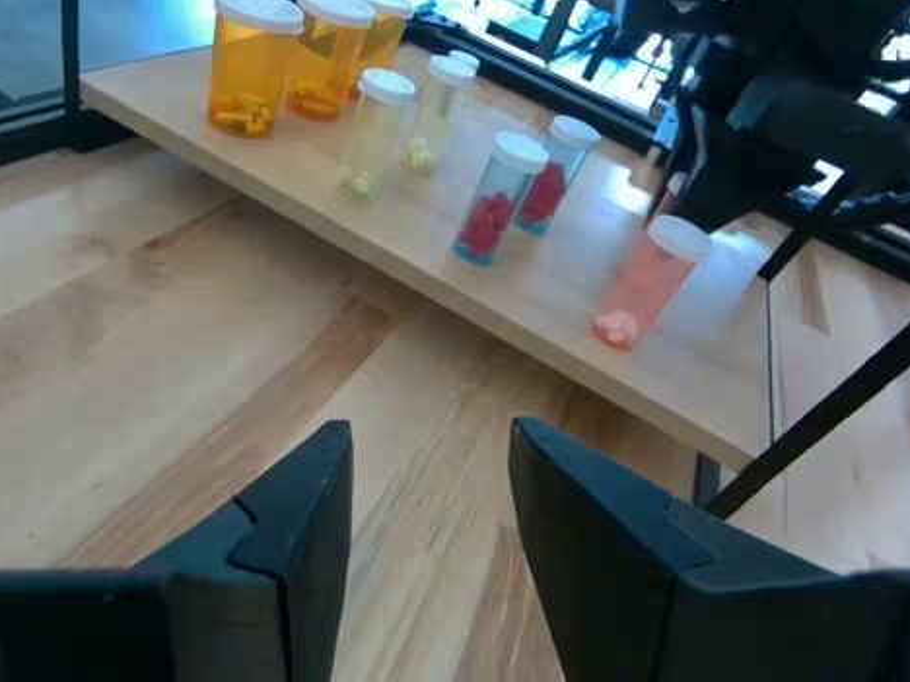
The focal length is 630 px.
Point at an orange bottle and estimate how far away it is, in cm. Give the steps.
Position in the image: (280, 63)
Opposite edges: (213, 52), (287, 74)
Size in the image = √((287 - 213)² + (74 - 52)²) = 77 px
True size ≈ 3.8 cm
Distance from the camera = focal length × true size / size in the image = 630 × 3.8 / 77 = 31.1 cm
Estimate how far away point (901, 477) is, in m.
0.37
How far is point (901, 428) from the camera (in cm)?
40.6
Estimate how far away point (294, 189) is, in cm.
31.4
